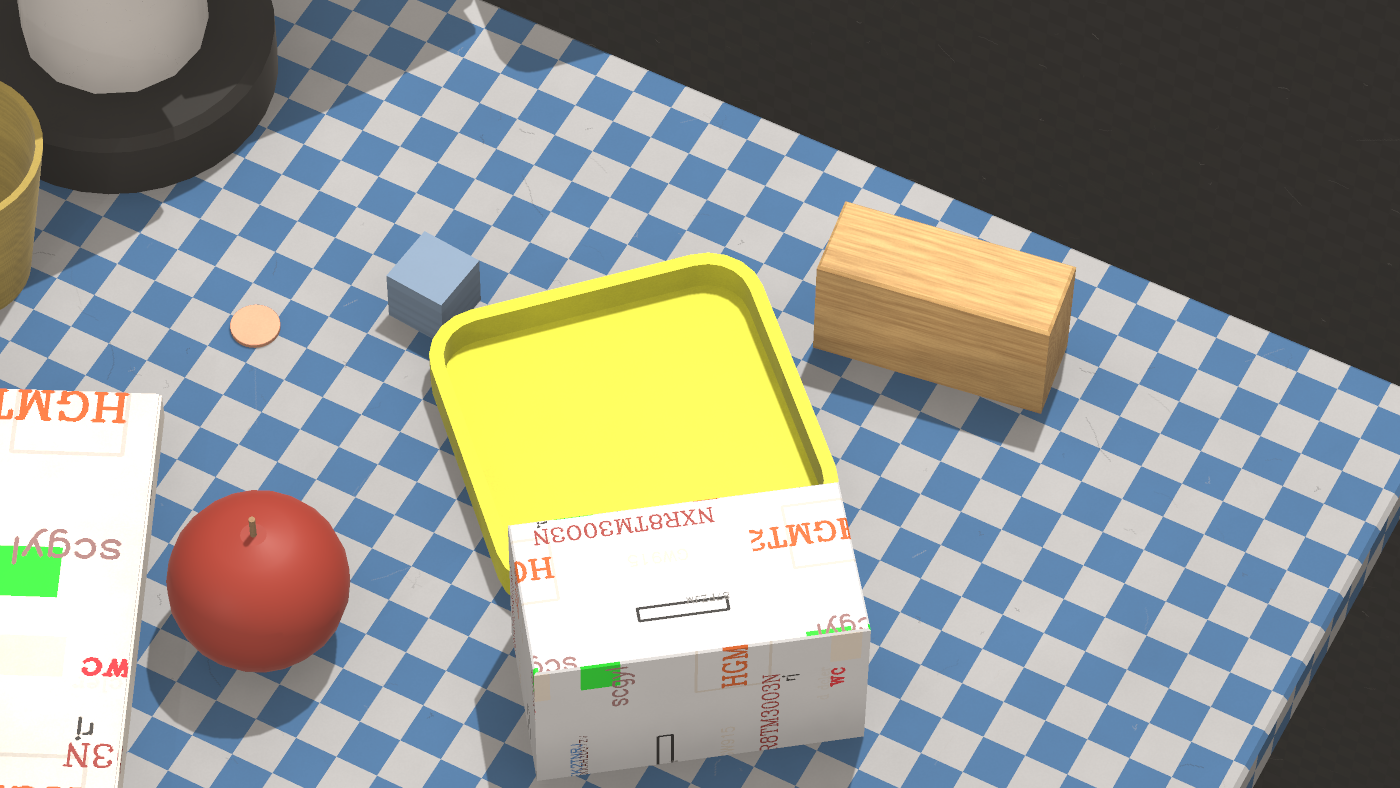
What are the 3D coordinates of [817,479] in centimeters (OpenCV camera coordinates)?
(4.6, 3.3, 205.6)

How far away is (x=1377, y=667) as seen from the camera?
270.1cm

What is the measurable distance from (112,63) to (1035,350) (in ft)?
1.267

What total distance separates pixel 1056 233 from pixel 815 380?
0.489 metres

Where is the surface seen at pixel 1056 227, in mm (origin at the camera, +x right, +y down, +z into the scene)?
(172, -80, 2551)

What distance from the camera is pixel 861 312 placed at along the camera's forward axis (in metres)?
2.066

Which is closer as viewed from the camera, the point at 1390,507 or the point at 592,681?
the point at 592,681

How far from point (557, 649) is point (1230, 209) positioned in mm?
649

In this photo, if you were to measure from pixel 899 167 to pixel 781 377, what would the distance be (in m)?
0.517

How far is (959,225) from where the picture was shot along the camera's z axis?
83.97 inches

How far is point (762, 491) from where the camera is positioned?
2.054 meters

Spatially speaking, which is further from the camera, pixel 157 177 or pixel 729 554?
pixel 157 177

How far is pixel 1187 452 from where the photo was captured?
81.49 inches

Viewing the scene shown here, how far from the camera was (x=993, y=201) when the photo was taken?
8.398ft

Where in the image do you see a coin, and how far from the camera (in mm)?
[255, 326], 2098 mm

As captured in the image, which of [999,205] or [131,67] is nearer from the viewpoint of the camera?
[131,67]

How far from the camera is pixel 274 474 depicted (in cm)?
206.0

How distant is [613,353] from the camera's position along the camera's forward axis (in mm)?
2091

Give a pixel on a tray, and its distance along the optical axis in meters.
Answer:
(624, 397), 2.079 meters
